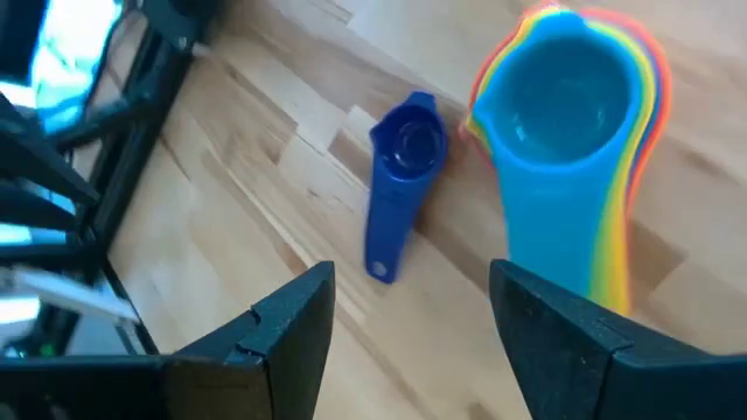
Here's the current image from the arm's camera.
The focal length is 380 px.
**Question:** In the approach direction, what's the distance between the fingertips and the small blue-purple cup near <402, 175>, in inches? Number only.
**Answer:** 6

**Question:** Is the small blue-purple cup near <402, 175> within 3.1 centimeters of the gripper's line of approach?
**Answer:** Yes.

